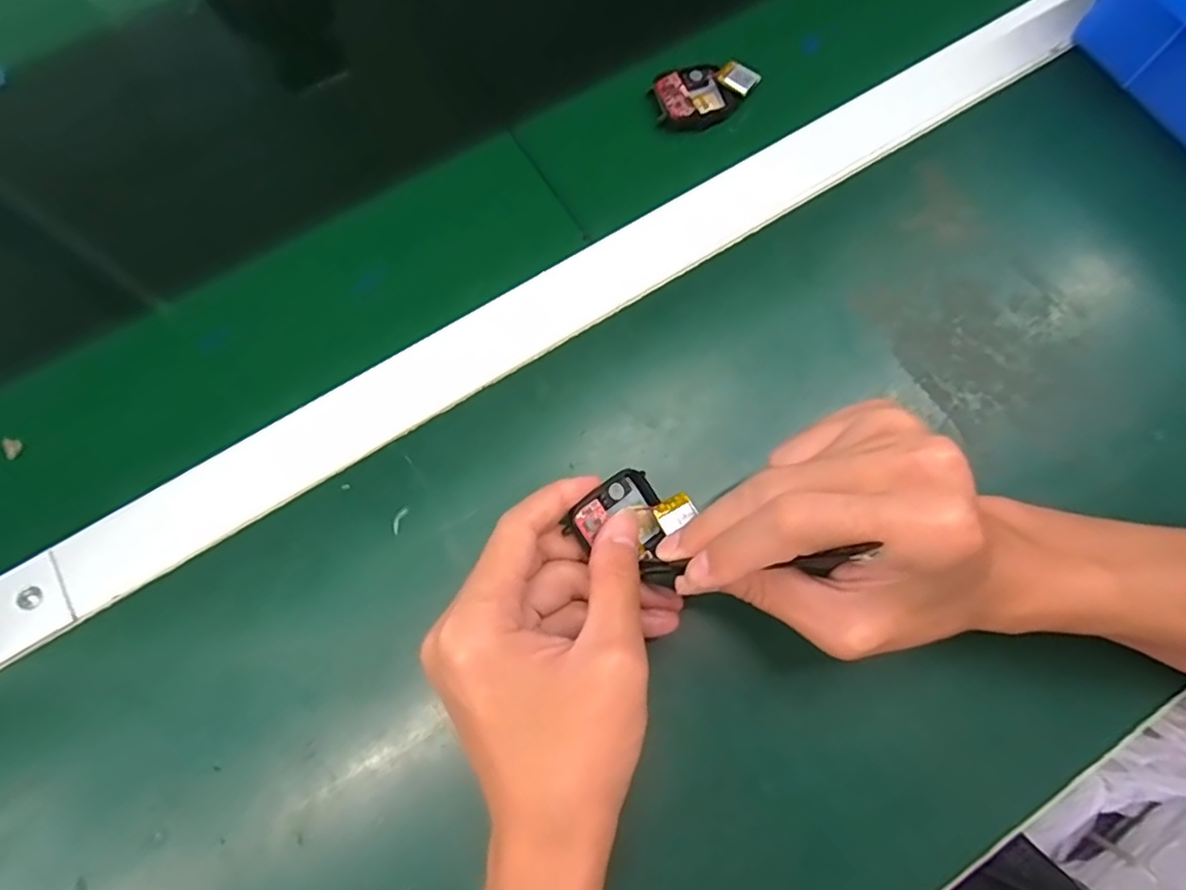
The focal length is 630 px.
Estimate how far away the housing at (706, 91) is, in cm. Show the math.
Opposite edges: (656, 102), (762, 78)
True size ≈ 6.5 cm
Apparent size = √((762 − 656)² + (102 − 78)²) = 109 px
Distance = focal length × true size ÷ apparent size = 630 × 6.5 ÷ 109 = 37.6 cm
